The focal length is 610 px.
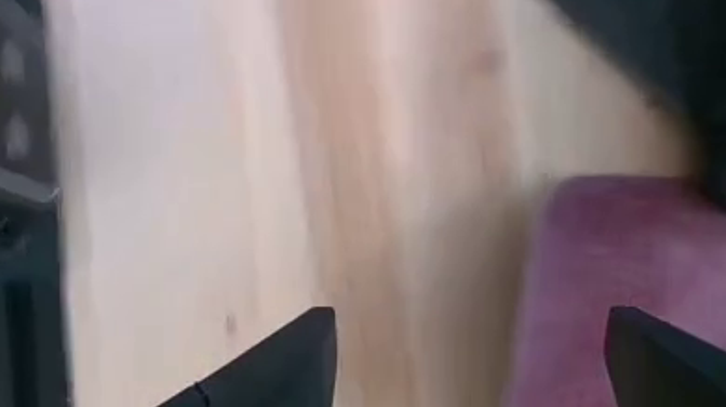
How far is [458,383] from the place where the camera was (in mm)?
190

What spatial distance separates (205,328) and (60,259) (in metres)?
0.043

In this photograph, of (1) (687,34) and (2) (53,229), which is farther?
(1) (687,34)

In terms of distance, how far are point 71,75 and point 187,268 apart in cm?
6.4

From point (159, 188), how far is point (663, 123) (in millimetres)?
176

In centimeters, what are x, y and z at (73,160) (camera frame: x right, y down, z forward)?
(-8.1, -1.2, 18.1)

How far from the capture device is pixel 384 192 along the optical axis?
0.195m

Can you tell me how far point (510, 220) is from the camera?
0.659 ft

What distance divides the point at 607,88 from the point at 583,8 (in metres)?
0.030

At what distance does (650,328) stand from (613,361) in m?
0.012

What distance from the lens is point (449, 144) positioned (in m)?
0.201

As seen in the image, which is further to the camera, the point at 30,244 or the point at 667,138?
the point at 667,138

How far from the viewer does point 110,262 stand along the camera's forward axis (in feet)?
0.586

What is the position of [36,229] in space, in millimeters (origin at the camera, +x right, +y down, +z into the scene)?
(-87, 7, 173)

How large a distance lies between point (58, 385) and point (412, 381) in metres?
0.099

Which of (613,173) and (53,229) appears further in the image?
(613,173)

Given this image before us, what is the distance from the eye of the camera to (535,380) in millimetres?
152

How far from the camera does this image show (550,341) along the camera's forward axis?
15.5 cm

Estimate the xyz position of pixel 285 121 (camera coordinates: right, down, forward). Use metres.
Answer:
(-0.023, -0.025, 0.193)

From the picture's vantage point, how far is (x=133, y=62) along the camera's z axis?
0.189 meters

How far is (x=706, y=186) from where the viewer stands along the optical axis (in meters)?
0.201
